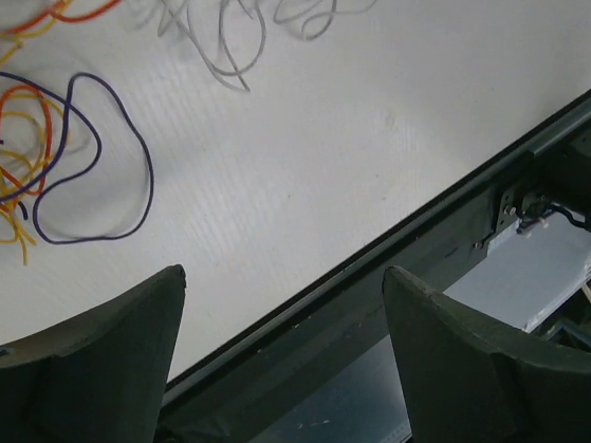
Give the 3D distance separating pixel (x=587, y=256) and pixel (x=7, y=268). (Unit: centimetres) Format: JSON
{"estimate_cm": 97.2}

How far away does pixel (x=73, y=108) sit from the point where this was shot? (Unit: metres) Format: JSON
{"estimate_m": 0.183}

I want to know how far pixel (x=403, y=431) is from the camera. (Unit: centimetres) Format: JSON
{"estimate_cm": 76.2}

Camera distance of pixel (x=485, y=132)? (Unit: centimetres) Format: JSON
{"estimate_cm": 39.2}

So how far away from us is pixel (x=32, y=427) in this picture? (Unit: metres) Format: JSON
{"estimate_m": 0.061}

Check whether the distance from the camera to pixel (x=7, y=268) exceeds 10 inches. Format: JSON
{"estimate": false}

